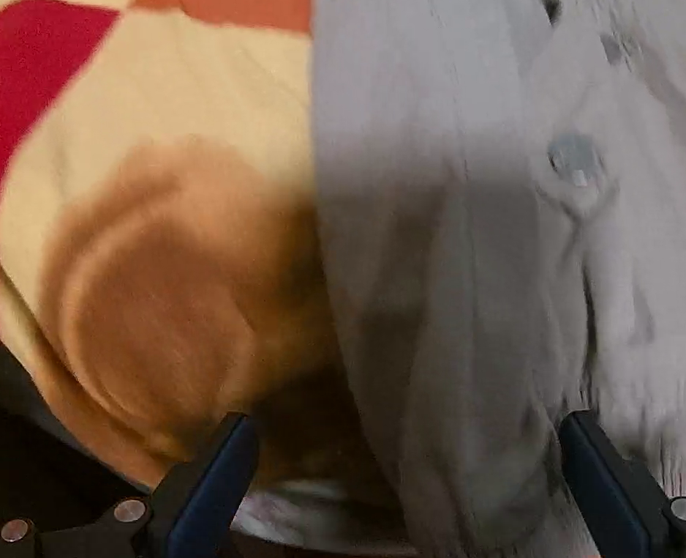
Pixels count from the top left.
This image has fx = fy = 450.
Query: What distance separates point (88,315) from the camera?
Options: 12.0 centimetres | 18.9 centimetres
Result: 12.0 centimetres
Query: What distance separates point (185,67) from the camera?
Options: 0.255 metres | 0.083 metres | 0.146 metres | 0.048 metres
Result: 0.146 metres
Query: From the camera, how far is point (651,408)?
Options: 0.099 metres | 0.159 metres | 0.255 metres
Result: 0.099 metres
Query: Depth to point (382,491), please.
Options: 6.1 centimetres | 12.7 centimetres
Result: 12.7 centimetres
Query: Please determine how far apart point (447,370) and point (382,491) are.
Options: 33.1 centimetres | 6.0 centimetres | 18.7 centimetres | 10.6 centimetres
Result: 6.0 centimetres
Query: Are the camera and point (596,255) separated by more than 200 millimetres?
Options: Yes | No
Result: No
